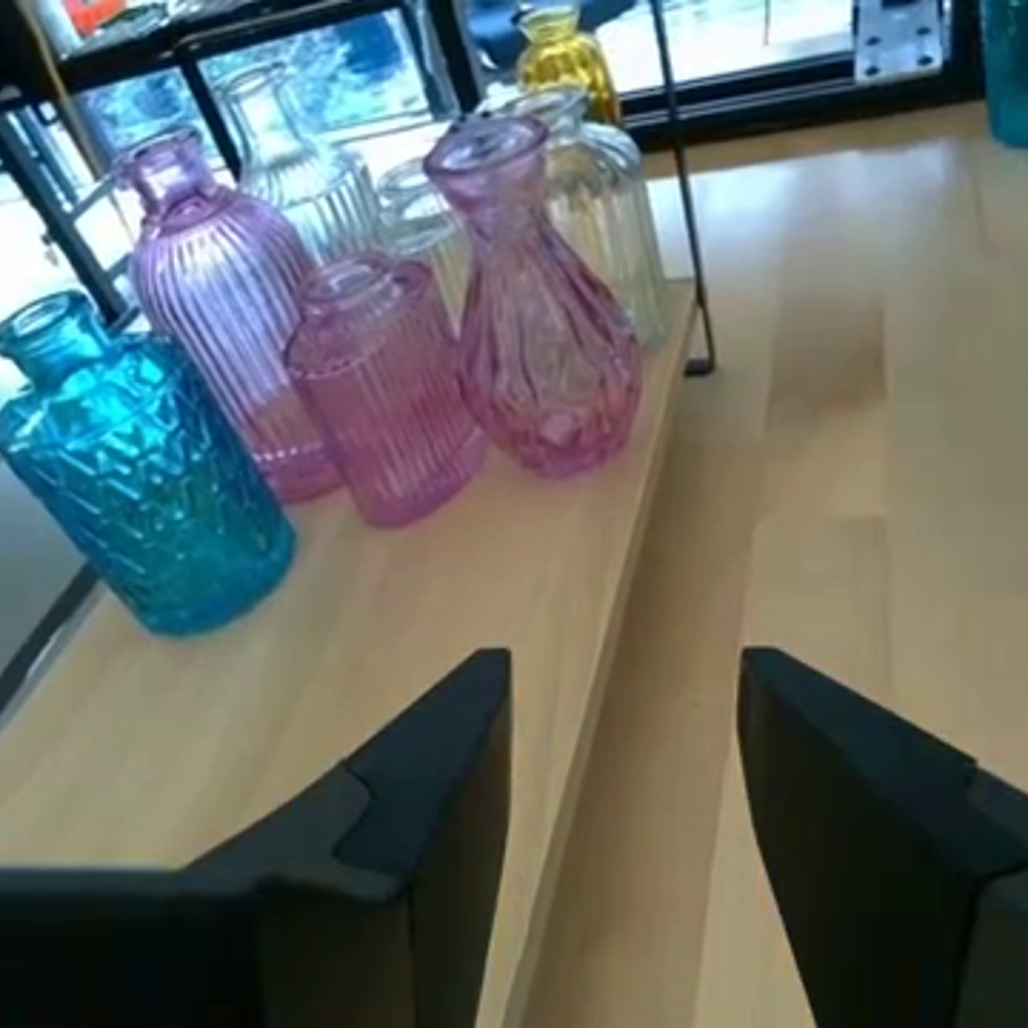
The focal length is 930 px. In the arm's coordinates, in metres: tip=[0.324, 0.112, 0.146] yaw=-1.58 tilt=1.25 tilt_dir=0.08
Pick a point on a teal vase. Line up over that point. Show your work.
Teal vase: pixel (144, 469)
Where the gripper would land: below the picture
Error right in the picture: about -0.143 m
Error up in the picture: about 0.151 m
Picture right, in the arm's axes = (cos(yaw), sin(yaw)) = (cos(-1.58), sin(-1.58)) = (-0.009, -1.000)
Picture up, in the arm's axes = (-sin(yaw), cos(yaw)) = (1.000, -0.009)
Move = error right * picture right + error up * picture up = -0.143 * (-0.009, -1.000) + 0.151 * (1.000, -0.009) = (0.152, 0.142) m
Target = tip + move = (0.324, 0.112) + (0.152, 0.142) = (0.476, 0.254) m
Distance to move = sqrt(0.152^2 + 0.142^2) = 0.208 m
Lined up to begin with (within 0.02 m)? 0.208 >= 0.02, so no
